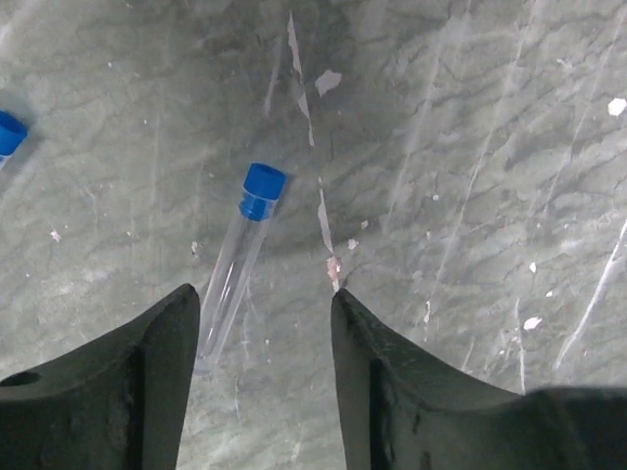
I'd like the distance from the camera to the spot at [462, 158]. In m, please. 0.176m
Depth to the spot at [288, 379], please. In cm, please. 19.7cm
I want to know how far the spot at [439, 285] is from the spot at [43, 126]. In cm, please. 15.6cm
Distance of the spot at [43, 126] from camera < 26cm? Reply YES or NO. YES
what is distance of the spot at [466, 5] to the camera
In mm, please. 155mm
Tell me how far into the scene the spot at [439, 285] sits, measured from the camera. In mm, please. 195mm
